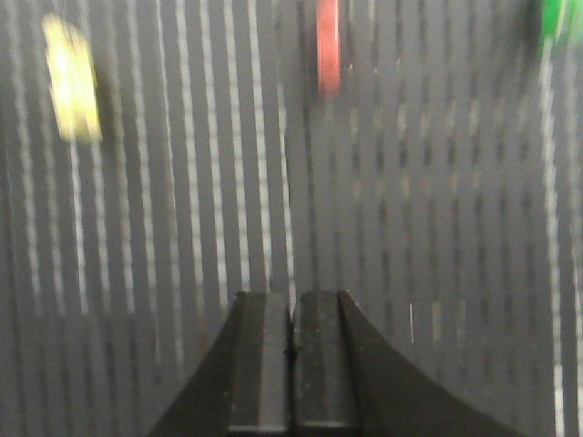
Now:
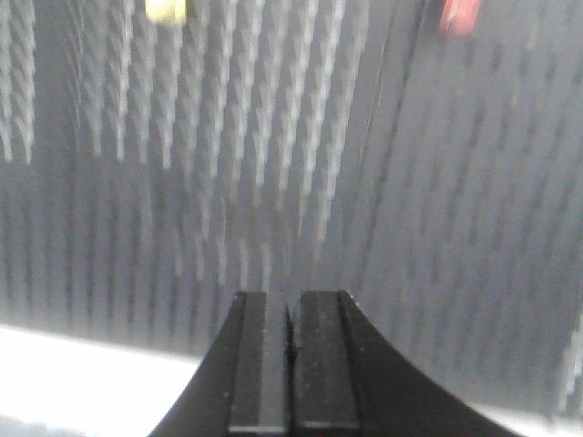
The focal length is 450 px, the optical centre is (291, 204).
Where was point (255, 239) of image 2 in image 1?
hidden
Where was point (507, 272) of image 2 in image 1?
[482, 385]
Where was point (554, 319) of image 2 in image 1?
[546, 423]
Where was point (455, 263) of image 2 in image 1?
hidden
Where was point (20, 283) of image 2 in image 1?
out of view
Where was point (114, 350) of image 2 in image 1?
out of view
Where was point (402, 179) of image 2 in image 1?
hidden
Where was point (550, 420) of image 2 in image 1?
out of view
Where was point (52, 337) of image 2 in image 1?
out of view
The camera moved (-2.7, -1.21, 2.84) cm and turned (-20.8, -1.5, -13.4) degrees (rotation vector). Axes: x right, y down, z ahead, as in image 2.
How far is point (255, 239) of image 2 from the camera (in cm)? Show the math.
Same point in image 1: hidden, so can't triangulate
Depth: about 32.0 cm
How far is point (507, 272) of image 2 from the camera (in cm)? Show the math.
Same point in image 1: (482, 385)
Lens distortion: small
Corrected for the turn = (482, 385) rotated by (20.8, 1.5, 13.4) degrees = (453, 252)
Shift in x = 453 - 507 = -54 px
Pixels from centre = 453 - 291 = 162 px
Depth = (focal length * move right - pixels from centre * move ahead) / shift = (450 * (-2.7) - 162 * 2.84) / (-54) = (-1215 - 460.08) / (-54) = -1675.08 / (-54) = 31.0 cm
